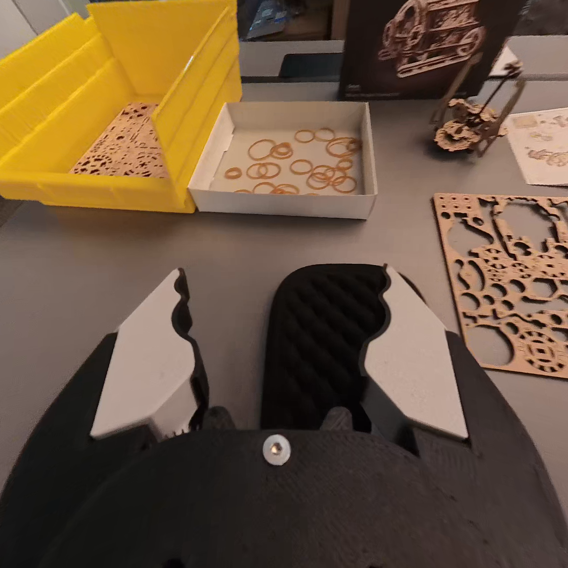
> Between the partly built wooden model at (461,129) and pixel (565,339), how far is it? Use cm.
It comes to 24.4cm.
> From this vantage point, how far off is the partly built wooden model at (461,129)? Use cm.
Close to 28.0cm.
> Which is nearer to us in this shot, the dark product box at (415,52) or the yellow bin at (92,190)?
I'd say the yellow bin.
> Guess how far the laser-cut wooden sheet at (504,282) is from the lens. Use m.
Roughly 0.204m.
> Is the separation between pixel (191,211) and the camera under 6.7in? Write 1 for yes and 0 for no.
0
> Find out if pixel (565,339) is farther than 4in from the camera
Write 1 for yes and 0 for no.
1
